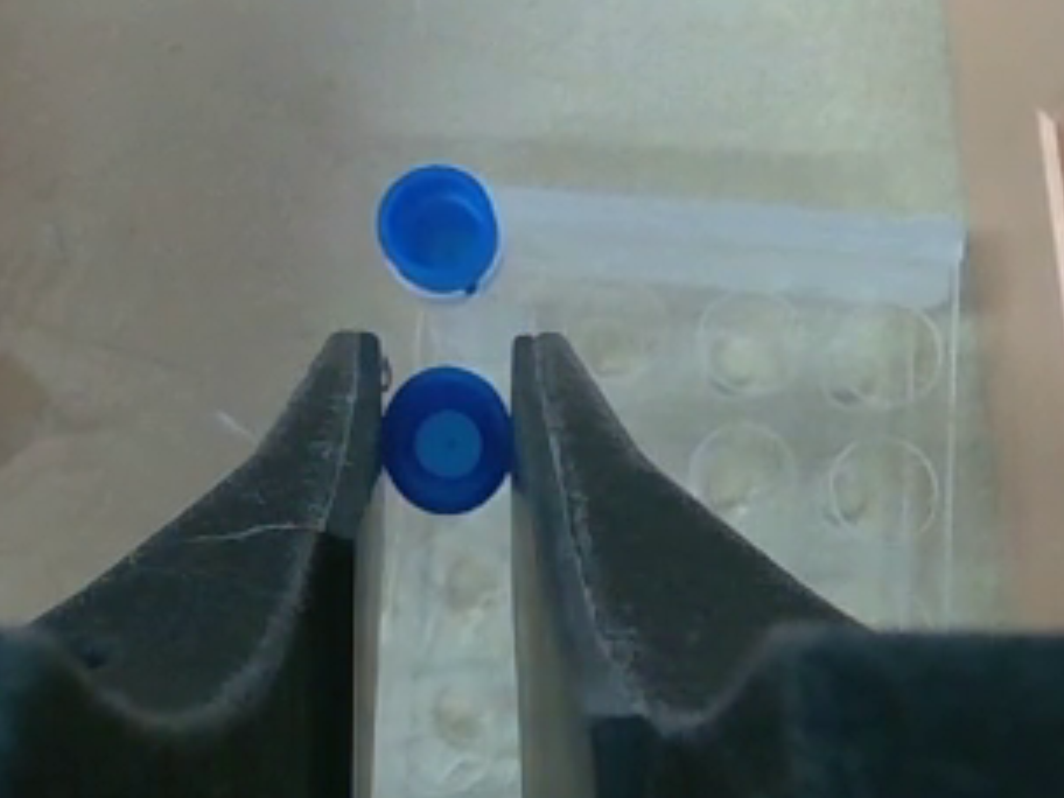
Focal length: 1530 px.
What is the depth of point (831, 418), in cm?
24.1
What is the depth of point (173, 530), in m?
0.097
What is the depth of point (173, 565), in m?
0.090
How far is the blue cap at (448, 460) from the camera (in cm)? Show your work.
Real span ~ 1.3 cm
Edges: (448, 369), (448, 512)
Span in pixels = 512 - 369 = 143 px
Distance from the camera = focal length * real span / span in pixels = 1530 * 1.3 / 143 = 13.9 cm
